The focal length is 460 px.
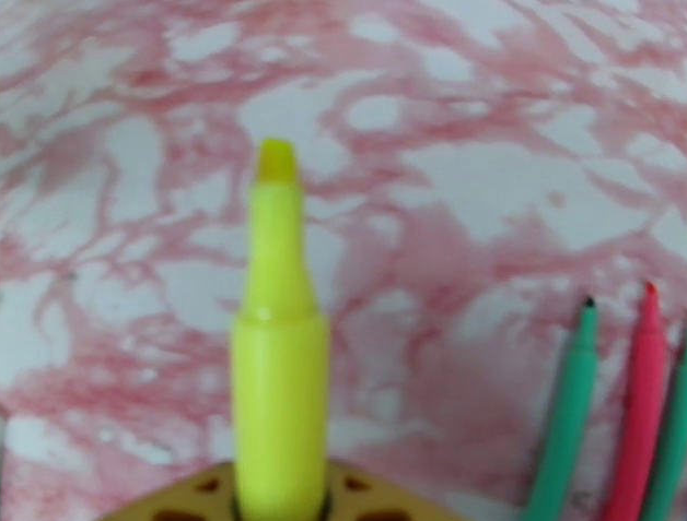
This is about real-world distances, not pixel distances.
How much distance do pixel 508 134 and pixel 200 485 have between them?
21.0 centimetres

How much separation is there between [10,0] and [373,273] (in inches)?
23.24

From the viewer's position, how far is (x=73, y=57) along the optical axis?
0.292 metres

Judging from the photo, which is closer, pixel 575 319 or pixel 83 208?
pixel 575 319

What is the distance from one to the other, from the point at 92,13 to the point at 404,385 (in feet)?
1.294

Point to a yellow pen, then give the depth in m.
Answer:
(280, 363), 0.066 m

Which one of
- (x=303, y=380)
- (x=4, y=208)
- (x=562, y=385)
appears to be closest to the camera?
(x=303, y=380)

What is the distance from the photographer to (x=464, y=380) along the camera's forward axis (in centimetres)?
17.3

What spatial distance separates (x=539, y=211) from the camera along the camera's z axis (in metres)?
0.198

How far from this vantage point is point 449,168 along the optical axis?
21.2cm

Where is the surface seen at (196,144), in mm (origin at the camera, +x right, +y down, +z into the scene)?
(-79, -63, 234)

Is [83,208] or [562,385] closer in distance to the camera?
[562,385]

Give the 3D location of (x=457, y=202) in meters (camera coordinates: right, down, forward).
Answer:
(0.053, -0.026, 0.204)

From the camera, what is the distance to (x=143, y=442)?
0.567 feet

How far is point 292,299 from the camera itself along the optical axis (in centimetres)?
6.7

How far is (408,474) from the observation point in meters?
0.161

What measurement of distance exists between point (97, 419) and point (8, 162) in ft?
0.681

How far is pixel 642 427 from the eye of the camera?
144 mm
